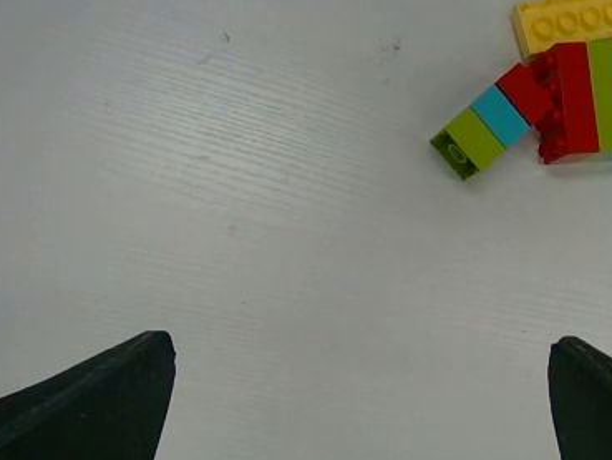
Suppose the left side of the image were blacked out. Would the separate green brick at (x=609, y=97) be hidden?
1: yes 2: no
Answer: 2: no
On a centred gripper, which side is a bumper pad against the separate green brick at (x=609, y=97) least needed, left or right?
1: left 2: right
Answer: 1: left
